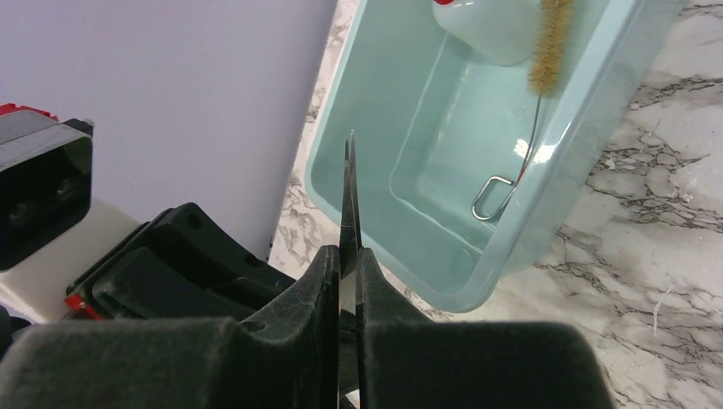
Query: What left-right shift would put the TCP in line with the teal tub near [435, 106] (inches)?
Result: 3 inches right or so.
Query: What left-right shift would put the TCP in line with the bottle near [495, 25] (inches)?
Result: 5 inches right or so.
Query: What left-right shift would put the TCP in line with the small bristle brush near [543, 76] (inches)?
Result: 6 inches right or so.
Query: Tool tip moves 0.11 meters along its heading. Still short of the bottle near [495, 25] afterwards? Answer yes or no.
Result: Yes
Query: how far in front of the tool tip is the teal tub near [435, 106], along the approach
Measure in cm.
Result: Something like 26 centimeters.
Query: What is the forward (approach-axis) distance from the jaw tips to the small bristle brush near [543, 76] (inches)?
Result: Roughly 8 inches ahead of the tips.
